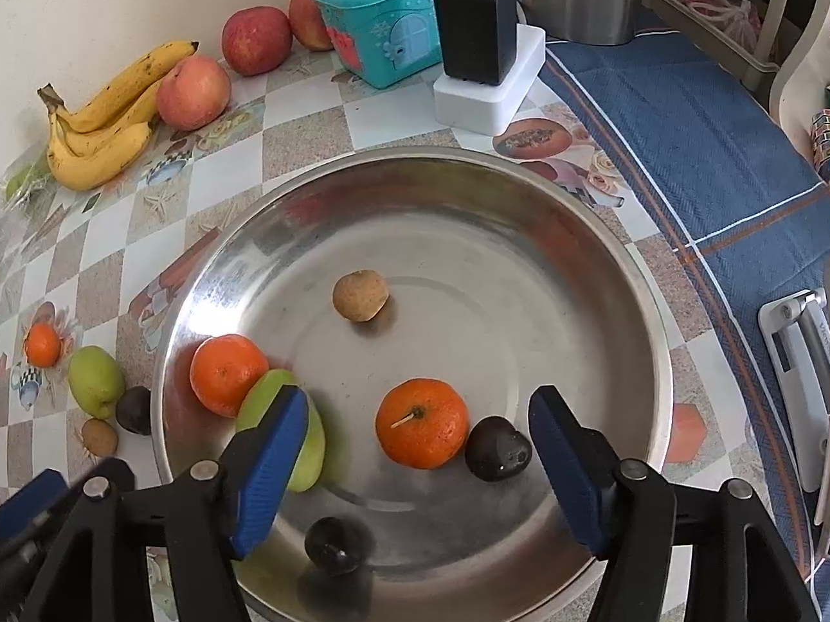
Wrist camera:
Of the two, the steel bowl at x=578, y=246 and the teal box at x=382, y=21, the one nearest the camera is the steel bowl.
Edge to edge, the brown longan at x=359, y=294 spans 2.4 cm.
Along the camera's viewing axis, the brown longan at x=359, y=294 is 17.8 cm out.
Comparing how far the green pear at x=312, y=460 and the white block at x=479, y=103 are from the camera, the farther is the white block.
